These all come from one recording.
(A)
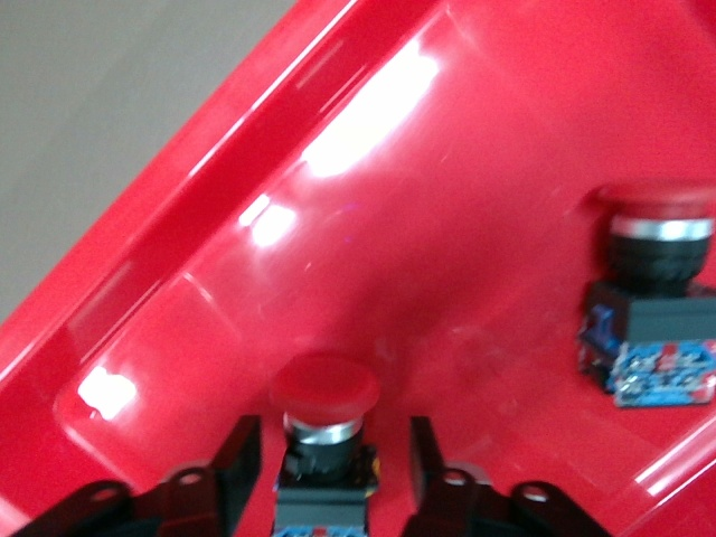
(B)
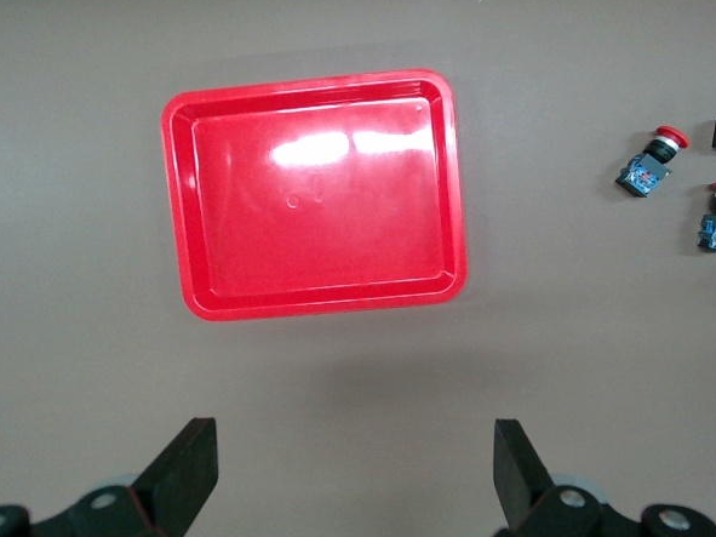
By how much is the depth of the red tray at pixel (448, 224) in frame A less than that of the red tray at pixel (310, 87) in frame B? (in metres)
0.351 metres

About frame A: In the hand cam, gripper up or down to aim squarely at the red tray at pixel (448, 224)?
up

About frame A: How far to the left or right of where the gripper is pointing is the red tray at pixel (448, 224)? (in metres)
0.043 metres to the right

